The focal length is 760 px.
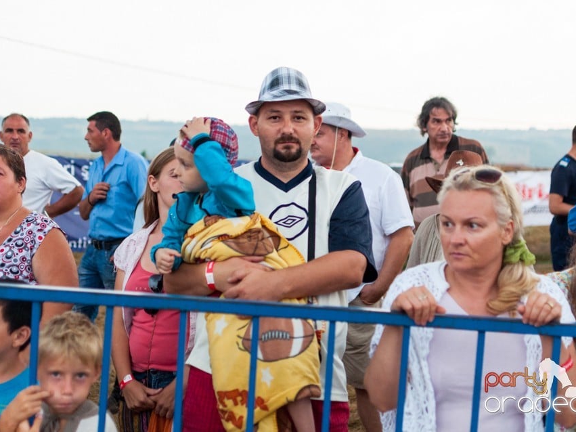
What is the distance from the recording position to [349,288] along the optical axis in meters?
2.88

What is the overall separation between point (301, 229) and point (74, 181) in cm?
434

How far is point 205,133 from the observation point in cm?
273

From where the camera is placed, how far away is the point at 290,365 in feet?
8.43

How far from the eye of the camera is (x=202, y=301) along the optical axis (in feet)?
7.73

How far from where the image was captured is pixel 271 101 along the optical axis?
299 cm

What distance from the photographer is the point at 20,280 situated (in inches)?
137

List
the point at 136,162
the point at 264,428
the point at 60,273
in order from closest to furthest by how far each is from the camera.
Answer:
the point at 264,428 → the point at 60,273 → the point at 136,162

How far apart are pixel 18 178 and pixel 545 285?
250cm

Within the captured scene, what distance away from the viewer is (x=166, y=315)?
333cm

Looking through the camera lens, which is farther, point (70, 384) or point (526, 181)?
point (526, 181)

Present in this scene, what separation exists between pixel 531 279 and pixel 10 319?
1921 mm

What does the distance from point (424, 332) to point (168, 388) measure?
3.93 ft

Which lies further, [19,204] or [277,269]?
[19,204]

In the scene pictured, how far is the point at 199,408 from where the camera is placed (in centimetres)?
281

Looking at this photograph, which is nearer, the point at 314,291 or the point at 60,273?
the point at 314,291

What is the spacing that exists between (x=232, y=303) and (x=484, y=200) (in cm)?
91

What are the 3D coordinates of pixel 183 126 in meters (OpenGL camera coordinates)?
(-0.40, 0.34, -2.87)

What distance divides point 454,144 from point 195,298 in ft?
12.7

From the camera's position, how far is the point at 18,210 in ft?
12.1

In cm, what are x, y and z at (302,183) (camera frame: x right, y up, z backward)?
(6, 13, -299)

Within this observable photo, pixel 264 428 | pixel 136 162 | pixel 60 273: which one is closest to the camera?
pixel 264 428

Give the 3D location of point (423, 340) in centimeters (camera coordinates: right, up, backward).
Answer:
(44, -40, -248)
